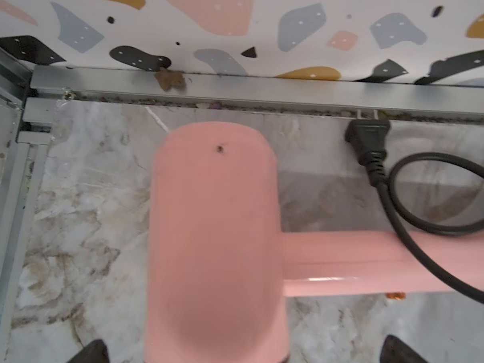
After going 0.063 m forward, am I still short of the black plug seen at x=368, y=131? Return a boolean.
true
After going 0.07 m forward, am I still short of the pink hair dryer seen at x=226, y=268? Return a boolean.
false
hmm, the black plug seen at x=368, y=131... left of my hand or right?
right
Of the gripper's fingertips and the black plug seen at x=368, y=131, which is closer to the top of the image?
the black plug seen at x=368, y=131
